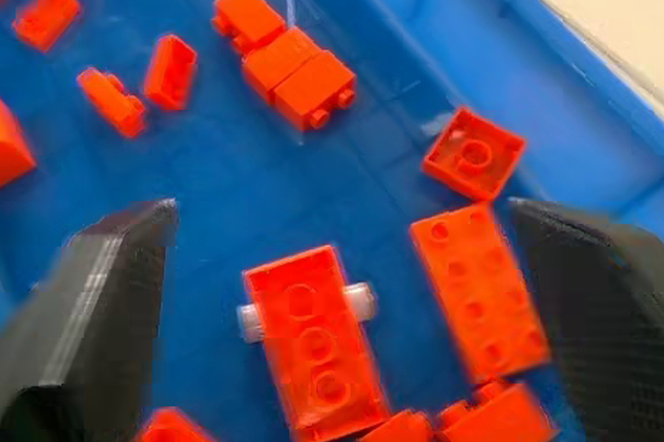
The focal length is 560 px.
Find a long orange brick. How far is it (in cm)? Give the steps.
Position in the image: (315, 341)
Edge pixels: (286, 259), (345, 436)
Apparent size = √((345 − 286)² + (436 − 259)²) = 187 px
True size ≈ 5.5 cm
Depth = focal length × true size / apparent size = 560 × 5.5 / 187 = 16.5 cm
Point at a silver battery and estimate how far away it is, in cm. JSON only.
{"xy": [358, 295], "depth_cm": 18.0}
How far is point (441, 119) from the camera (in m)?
0.220
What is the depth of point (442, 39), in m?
0.219
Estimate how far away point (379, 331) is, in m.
0.186
